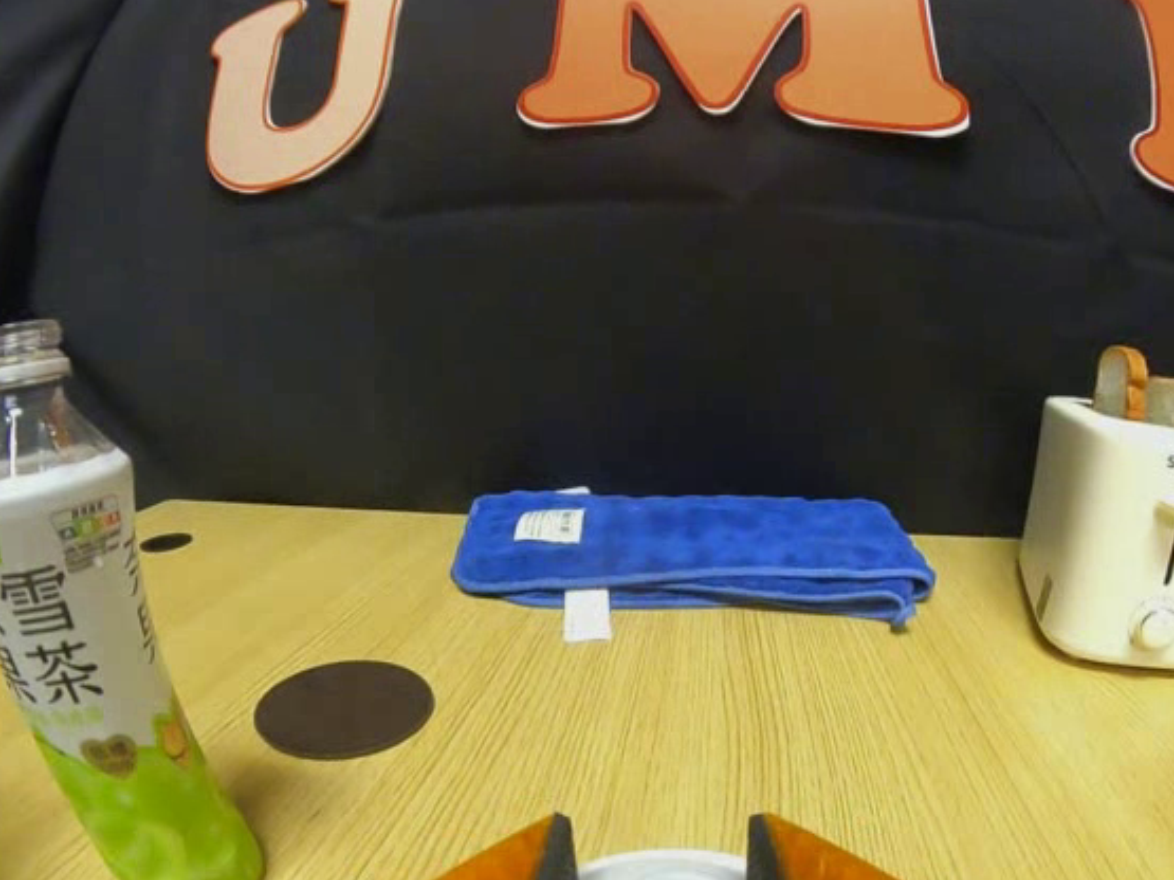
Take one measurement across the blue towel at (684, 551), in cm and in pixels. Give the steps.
Real span ~ 39.6 cm
Edge pixels: (459, 538), (928, 566)
Span in the image = sqrt((928 - 459)**2 + (566 - 538)**2) = 470 px
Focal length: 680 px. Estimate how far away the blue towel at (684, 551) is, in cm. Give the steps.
Distance from the camera = focal length * real span / span in the image = 680 * 39.6 / 470 = 57.3 cm
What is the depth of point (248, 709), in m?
0.319
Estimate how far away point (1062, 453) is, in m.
0.426
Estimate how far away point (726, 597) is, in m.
0.498
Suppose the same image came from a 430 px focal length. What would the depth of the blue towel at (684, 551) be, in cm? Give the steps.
Distance from the camera = focal length * real span / span in the image = 430 * 39.6 / 470 = 36.2 cm
